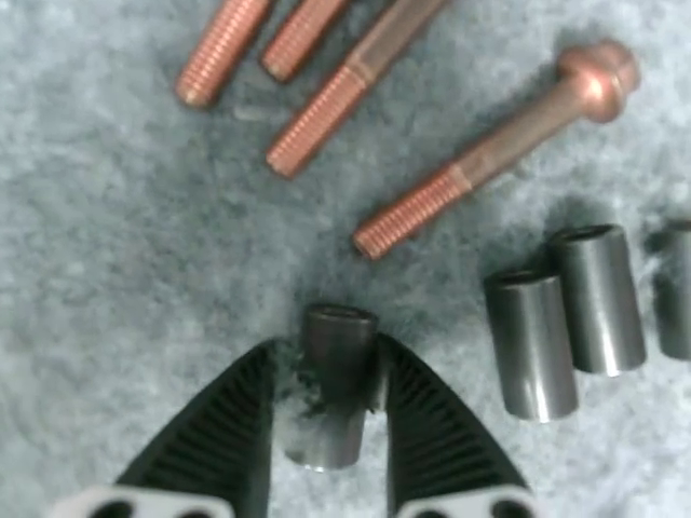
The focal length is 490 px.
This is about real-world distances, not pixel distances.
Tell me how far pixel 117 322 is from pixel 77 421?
0.024 meters

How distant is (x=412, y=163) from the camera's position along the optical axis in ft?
0.342

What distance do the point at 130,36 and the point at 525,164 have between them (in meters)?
0.084

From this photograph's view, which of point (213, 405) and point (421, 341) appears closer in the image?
point (213, 405)

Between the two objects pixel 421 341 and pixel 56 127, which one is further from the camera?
pixel 421 341

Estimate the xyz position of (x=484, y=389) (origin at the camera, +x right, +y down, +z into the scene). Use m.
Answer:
(0.030, 0.031, 0.118)

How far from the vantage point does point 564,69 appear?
103mm

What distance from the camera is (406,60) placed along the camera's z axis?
10.1 cm

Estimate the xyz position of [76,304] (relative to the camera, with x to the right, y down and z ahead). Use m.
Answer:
(-0.057, 0.009, 0.099)

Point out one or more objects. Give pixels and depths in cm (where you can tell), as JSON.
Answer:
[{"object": "sleeves", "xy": [532, 343], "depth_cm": 10.8}, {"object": "gripped sleeve", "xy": [329, 416]}]

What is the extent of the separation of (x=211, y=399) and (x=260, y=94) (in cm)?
6.1

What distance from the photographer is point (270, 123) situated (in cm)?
10.0

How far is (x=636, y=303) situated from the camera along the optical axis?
0.365 feet

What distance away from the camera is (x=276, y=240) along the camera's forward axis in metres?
0.103

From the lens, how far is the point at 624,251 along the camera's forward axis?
4.25 inches

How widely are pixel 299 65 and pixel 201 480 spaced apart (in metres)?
0.079

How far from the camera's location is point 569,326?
113 millimetres
